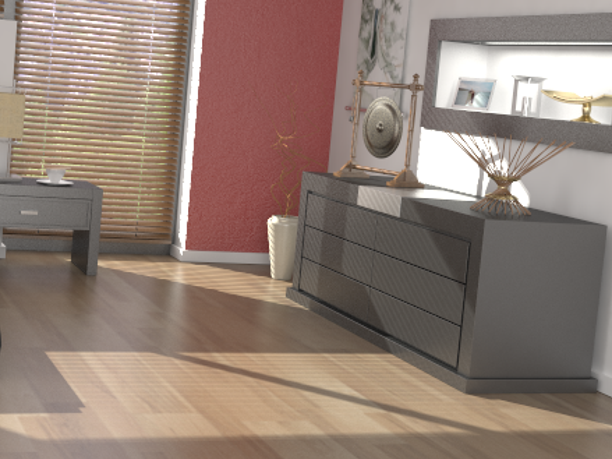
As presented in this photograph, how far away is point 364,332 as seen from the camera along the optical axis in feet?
16.7

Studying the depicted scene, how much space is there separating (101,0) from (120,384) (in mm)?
3103

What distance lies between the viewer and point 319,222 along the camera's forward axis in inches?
221

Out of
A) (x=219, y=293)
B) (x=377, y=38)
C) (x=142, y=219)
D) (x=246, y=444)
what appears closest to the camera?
(x=246, y=444)

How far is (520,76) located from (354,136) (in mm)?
840

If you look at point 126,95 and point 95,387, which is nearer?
point 95,387

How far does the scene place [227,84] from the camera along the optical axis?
667 centimetres

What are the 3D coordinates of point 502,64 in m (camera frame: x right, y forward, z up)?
(0.91, 5.75, 0.76)

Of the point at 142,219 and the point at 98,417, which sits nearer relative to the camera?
the point at 98,417

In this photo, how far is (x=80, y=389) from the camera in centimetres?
387

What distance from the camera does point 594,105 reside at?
4874mm

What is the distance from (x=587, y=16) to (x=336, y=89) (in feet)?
7.83

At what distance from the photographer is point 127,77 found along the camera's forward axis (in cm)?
670

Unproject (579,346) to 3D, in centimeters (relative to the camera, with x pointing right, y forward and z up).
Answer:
(98, 448, -42)

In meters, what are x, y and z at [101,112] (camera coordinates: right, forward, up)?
(-1.10, 6.61, 0.63)

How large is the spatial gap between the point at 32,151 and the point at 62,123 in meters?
0.21

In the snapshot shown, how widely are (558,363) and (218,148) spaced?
9.15 feet

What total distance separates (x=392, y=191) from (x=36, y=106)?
2.33 m

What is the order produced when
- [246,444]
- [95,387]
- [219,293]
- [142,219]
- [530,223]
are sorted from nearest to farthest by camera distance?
[246,444] < [95,387] < [530,223] < [219,293] < [142,219]

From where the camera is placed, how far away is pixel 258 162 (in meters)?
6.80

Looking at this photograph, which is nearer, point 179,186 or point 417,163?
point 417,163

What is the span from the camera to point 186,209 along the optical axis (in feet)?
22.1

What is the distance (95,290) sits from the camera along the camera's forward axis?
559 cm
